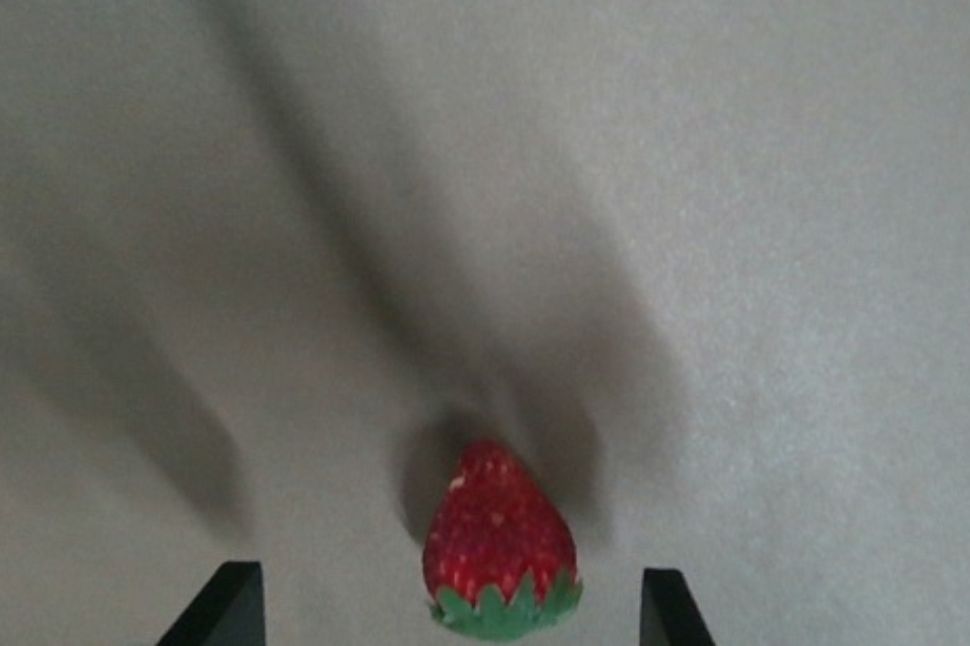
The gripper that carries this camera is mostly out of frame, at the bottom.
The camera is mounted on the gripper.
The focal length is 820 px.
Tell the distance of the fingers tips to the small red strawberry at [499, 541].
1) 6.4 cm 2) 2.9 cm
2)
